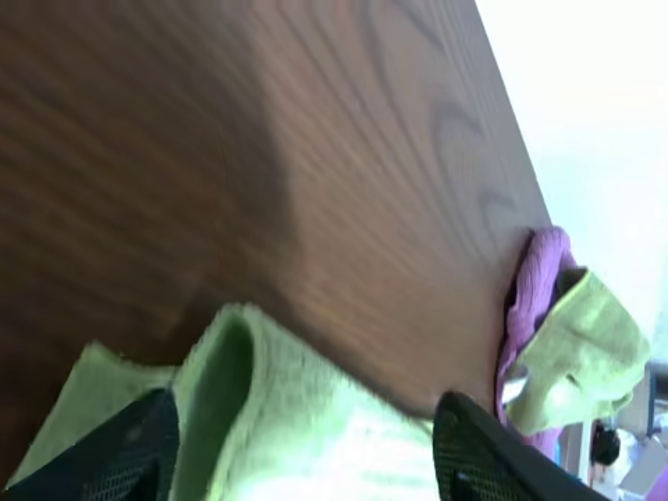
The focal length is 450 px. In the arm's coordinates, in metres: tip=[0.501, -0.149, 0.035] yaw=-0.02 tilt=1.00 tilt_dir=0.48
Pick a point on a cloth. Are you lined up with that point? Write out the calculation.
Cloth: at (312, 439)
Spot straight below the gripper: (219, 386)
Offset right in the image ≈ 0.030 m
Offset up in the image ≈ -0.022 m
Image right, in the arm's axes = (cos(yaw), sin(yaw)) = (cos(-0.02), sin(-0.02)) = (1.000, -0.020)
Image up, in the arm's axes = (-sin(yaw), cos(yaw)) = (0.020, 1.000)
Move = offset right · image right + offset up · image up = 0.030 · (1.000, -0.020) + (-0.022) · (0.020, 1.000) = (0.030, -0.023) m
Target = tip + move = (0.501, -0.149) + (0.030, -0.023) = (0.531, -0.172) m
Length of the move = √(0.030² + (-0.023)²) = 0.038 m
Lined up (within 0.02 m)? 0.038 ≥ 0.02, so no
